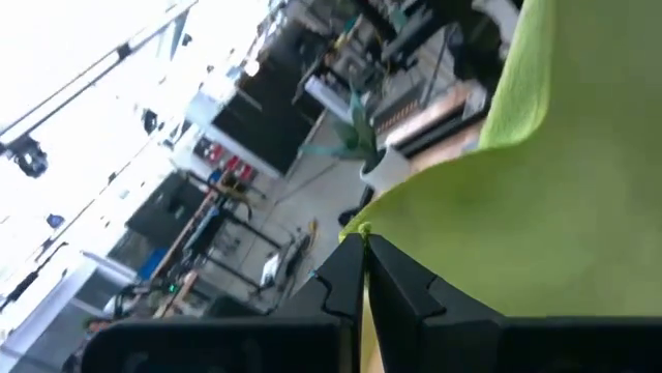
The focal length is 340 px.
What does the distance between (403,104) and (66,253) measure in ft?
11.57

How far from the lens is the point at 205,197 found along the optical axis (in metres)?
3.25

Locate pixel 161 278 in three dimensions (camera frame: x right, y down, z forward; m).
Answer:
(-1.598, 0.821, 3.090)

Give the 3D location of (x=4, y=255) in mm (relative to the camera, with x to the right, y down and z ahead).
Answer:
(-2858, 570, 2880)

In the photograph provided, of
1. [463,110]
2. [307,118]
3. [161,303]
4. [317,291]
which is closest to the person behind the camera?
[317,291]

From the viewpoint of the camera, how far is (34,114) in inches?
91.80

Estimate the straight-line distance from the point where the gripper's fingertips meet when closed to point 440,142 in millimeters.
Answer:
671

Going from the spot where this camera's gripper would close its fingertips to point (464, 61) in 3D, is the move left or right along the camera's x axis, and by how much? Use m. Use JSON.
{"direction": "right", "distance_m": 0.213}

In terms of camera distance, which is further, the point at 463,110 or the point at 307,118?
the point at 307,118

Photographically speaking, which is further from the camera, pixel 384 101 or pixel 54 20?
pixel 384 101

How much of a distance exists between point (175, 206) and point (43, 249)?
119.9 centimetres

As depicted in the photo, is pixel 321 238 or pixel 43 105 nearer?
pixel 43 105

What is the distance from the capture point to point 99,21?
2834mm

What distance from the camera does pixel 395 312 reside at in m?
0.07

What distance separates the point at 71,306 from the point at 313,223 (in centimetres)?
236.7

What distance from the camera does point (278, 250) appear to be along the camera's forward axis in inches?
141.84

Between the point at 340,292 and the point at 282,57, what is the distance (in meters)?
4.39

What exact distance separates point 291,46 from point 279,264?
102.02 inches

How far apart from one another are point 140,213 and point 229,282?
1.08 metres

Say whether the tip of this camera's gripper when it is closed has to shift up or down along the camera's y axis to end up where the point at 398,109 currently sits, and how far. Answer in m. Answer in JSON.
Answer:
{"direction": "up", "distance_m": 0.848}

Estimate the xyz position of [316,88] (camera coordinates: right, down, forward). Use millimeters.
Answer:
(-196, -1097, 3642)

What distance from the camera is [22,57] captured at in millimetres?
2491

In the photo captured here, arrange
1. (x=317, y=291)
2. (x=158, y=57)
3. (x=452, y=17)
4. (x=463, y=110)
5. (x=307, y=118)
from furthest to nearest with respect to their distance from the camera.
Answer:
(x=307, y=118)
(x=158, y=57)
(x=463, y=110)
(x=452, y=17)
(x=317, y=291)

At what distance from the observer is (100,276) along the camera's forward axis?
3169 millimetres

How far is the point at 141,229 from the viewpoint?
113.33 inches

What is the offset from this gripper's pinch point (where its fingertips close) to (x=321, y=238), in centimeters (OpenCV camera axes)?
(-13.4, 45.5, 313.0)

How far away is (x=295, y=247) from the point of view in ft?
11.24
